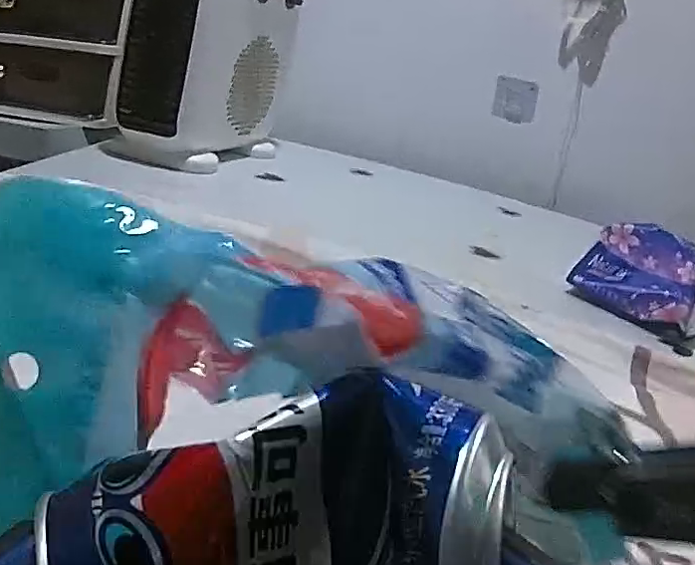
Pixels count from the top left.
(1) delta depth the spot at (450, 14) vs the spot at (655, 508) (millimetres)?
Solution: 779
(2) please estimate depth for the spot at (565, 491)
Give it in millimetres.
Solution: 193
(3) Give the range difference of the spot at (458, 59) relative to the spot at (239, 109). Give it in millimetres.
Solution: 179
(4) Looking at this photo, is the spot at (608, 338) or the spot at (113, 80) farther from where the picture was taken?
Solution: spot at (113, 80)
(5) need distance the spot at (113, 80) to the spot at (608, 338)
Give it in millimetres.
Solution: 616
